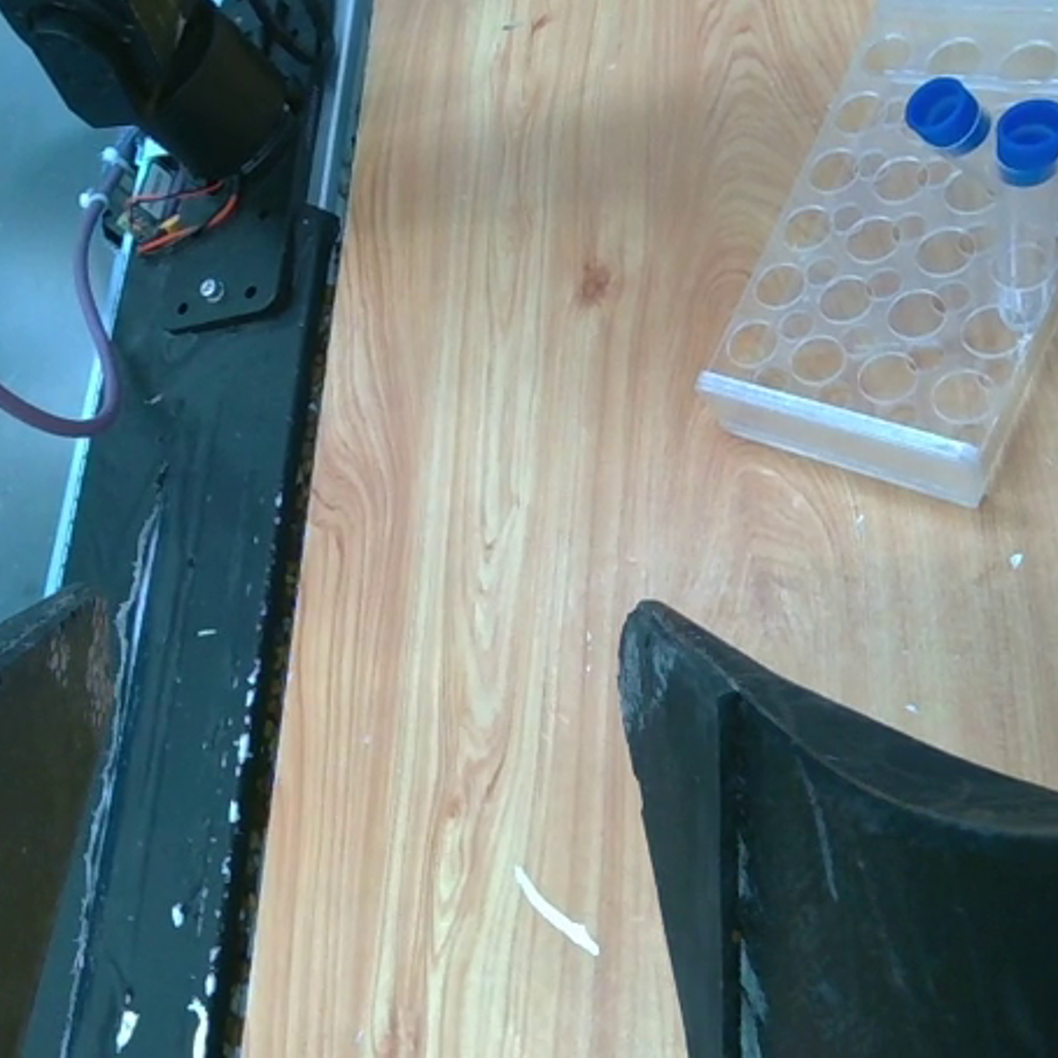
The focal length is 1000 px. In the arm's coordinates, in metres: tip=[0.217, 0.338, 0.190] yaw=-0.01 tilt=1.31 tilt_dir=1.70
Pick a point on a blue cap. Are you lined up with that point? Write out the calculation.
Blue cap: at (1033, 127)
Spot straight below the gripper: (672, 758)
Error right in the picture ≈ 0.114 m
Error up in the picture ≈ 0.111 m
Picture right, in the arm's axes = (cos(yaw), sin(yaw)) = (cos(-0.01), sin(-0.01)) = (1.000, -0.010)
Picture up, in the arm's axes = (-sin(yaw), cos(yaw)) = (0.010, 1.000)
Move = error right * picture right + error up * picture up = 0.114 * (1.000, -0.010) + 0.111 * (0.010, 1.000) = (0.115, 0.110) m
Goal = tip + move = (0.217, 0.338) + (0.115, 0.110) = (0.332, 0.448) m
Distance to move = sqrt(0.115^2 + 0.110^2) = 0.159 m
Lined up (within 0.02 m)? 0.159 >= 0.02, so no
